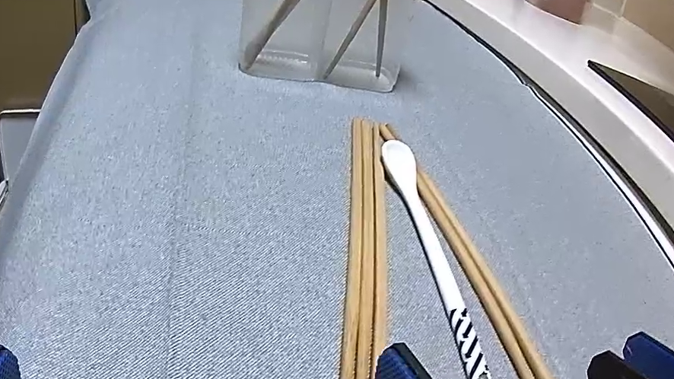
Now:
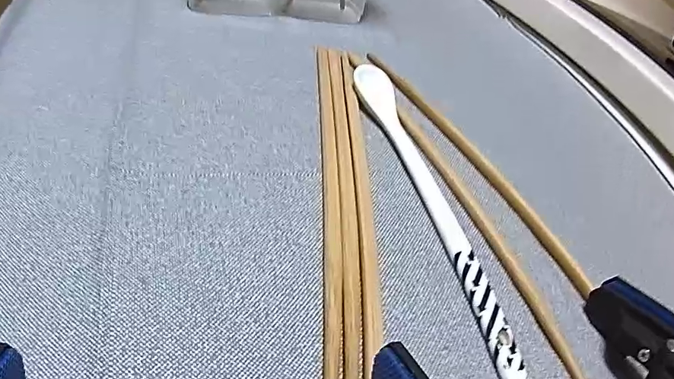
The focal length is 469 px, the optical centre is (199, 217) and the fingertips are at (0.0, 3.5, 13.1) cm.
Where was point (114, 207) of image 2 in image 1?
[180, 255]
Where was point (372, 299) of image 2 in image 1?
[380, 341]
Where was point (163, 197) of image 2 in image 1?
[220, 250]
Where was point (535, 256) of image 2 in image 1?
[524, 313]
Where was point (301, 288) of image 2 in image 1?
[325, 331]
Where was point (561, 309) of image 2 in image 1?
[538, 359]
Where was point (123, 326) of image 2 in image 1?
[187, 352]
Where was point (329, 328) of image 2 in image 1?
[345, 362]
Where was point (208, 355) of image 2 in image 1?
[252, 377]
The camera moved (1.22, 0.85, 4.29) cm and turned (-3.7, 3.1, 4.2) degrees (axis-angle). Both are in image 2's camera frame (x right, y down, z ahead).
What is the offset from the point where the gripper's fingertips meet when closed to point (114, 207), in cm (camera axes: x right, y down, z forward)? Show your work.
In image 1: (180, 255)
Lens distortion: small
With the camera's turn undone = (180, 255) rotated by (3.7, -3.1, -4.2) degrees = (156, 227)
Disparity in x = 156 - 114 = 42 px
Pixels from centre = 156 - 199 = -43 px
Depth = (focal length × move right - pixels from centre × move ahead) / disparity = (469 × 1.22 - (-43) × 4.29) / 42 = (572.18 - (-184.47)) / 42 = 756.65 / 42 = 18.0 cm
Right of the camera = (x - centre x) × depth / focal length = (114 - 199) × 18.0 / 469 = -3.3 cm
Down from the camera = (y - centre y) × depth / focal length = (207 - 217) × 18.0 / 469 = -0.4 cm
Offset = (right, down, depth) - fingertips = (-3.3, -0.4, 18.0) - (0.0, 3.5, 13.1) = (-3.3, -3.9, 4.9) cm
Would closing now pinch that exact spot? no
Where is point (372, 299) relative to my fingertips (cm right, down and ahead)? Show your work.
In image 1: (380, 341)
Lens distortion: too large to triangulate
Depth ≈ 14.9 cm
Right of the camera ≈ 5.8 cm
Down from the camera ≈ 2.8 cm
Offset = (right, down, depth) - fingertips = (5.8, 2.8, 14.9) - (0.0, 3.5, 13.1) = (5.8, -0.7, 1.8) cm
Would closing now pinch that exact spot? no
